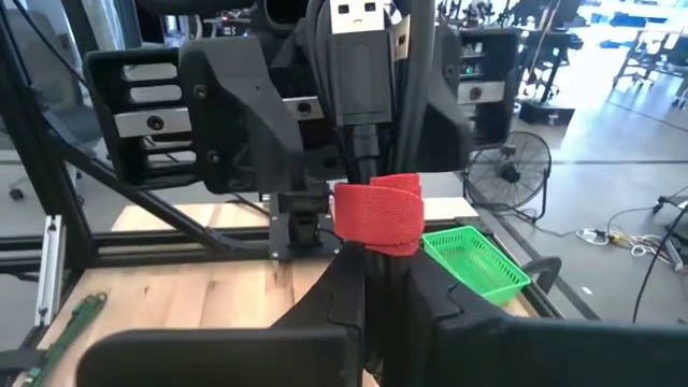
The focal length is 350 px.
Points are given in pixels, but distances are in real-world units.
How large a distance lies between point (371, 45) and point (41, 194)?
0.584 m

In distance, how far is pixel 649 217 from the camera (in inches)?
98.33

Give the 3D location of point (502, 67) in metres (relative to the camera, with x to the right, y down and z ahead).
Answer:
(0.076, -0.060, 0.163)

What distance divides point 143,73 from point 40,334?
509 millimetres

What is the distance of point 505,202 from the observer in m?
2.410

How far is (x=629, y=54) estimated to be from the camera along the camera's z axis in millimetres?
4718

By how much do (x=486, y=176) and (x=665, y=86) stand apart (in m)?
4.592

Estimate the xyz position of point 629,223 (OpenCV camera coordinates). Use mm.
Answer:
(2015, 192, 2414)

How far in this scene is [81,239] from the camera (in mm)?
541

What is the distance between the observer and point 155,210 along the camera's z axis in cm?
53.2

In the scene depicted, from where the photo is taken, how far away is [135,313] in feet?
1.653

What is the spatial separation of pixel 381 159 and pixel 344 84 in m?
0.022

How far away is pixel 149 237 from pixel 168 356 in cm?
66.9

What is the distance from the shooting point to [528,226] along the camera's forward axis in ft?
7.558

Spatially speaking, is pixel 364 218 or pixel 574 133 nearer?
pixel 364 218

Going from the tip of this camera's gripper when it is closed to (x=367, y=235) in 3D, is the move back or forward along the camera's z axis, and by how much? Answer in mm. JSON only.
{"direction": "back", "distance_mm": 21}

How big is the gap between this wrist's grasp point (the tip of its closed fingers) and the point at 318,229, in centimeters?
52.8

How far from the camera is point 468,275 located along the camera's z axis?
2.030 feet

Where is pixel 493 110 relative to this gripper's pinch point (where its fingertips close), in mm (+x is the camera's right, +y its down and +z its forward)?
(65, -61, 62)

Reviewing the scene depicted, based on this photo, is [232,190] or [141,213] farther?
[141,213]

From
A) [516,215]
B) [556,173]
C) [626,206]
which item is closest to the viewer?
[516,215]

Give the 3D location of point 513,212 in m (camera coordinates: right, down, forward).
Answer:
(1.206, 0.117, 2.435)

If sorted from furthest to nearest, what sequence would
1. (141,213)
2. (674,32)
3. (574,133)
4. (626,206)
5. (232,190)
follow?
1. (674,32)
2. (574,133)
3. (626,206)
4. (141,213)
5. (232,190)

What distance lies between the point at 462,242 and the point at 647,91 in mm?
6148

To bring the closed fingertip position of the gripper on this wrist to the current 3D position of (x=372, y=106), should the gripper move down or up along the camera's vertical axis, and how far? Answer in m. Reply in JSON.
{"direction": "up", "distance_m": 0.042}

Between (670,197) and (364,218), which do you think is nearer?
(364,218)

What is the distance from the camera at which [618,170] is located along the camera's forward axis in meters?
3.167
